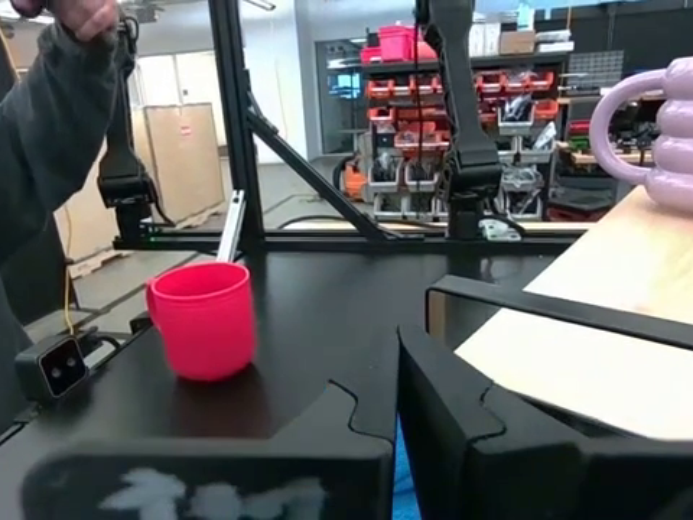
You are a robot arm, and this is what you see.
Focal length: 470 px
Q: I'm curious how wide the red mug is. In m, please. Leave out the unit.
A: 0.086
